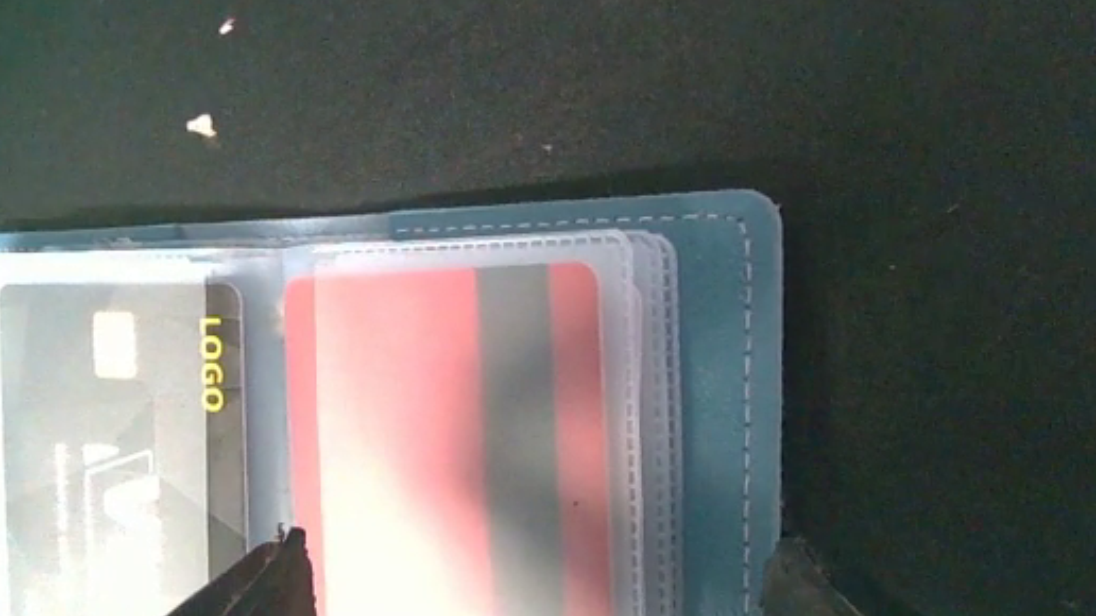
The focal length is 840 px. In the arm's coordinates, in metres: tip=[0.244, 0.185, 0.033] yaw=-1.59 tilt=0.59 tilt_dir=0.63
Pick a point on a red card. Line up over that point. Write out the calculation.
Red card: at (447, 389)
Going straight down, the gripper lands at: (579, 551)
Error right in the image ~ -0.019 m
Error up in the image ~ 0.021 m
Image right, in the arm's axes = (cos(yaw), sin(yaw)) = (cos(-1.59), sin(-1.59)) = (-0.019, -1.000)
Image up, in the arm's axes = (-sin(yaw), cos(yaw)) = (1.000, -0.019)
Move = error right * image right + error up * image up = -0.019 * (-0.019, -1.000) + 0.021 * (1.000, -0.019) = (0.021, 0.019) m
Target = tip + move = (0.244, 0.185) + (0.021, 0.019) = (0.265, 0.204) m
Distance to move = sqrt(0.021**2 + 0.019**2) = 0.028 m
Lined up already (within 0.02 m)? 0.028 >= 0.02, so no
